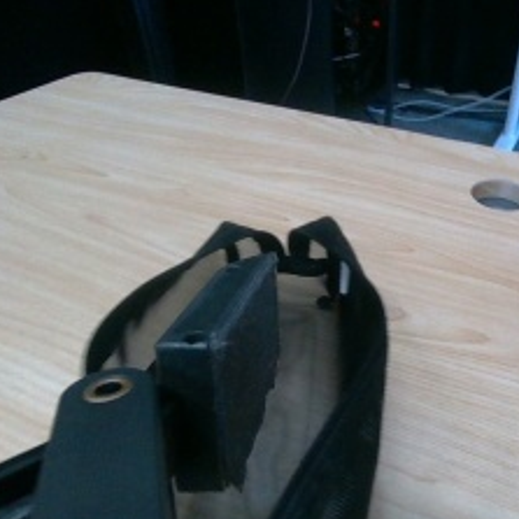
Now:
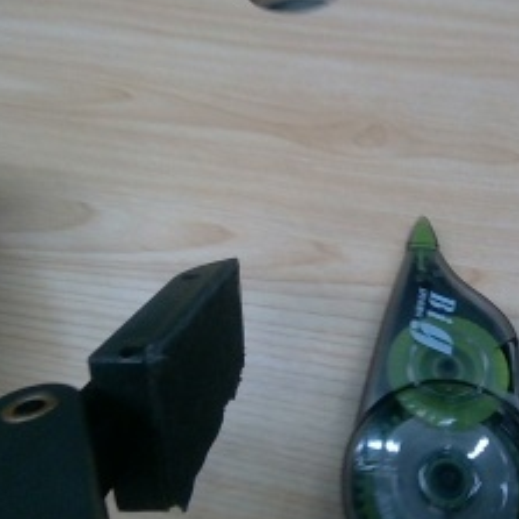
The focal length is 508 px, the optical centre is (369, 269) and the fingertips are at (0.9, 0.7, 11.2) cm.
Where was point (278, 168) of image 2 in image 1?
[511, 305]
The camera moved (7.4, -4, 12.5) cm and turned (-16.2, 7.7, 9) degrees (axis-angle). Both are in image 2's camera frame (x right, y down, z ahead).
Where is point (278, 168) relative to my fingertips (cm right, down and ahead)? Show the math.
Same point in image 1: (511, 305)
Lens distortion: small
Without the rotation = (511, 305) rotated by (16.2, -7.7, -9) degrees = (435, 144)
Disparity in x = 435 - 278 = 157 px
Pixels from centre = 435 - 369 = 66 px
Depth = (focal length * move right - pixels from centre * move ahead) / disparity = (508 * 7.4 - 66 * 12.5) / 157 = (3759.2 - 825) / 157 = 2934.2 / 157 = 18.7 cm
Right of the camera = (x - centre x) * depth / focal length = (278 - 369) * 18.7 / 508 = -3.3 cm
Down from the camera = (y - centre y) * depth / focal length = (168 - 269) * 18.7 / 508 = -3.7 cm
Offset = (right, down, depth) - fingertips = (-3.3, -3.7, 18.7) - (0.9, 0.7, 11.2) = (-4.2, -4.4, 7.5) cm
Is that point where the fingertips would close? no
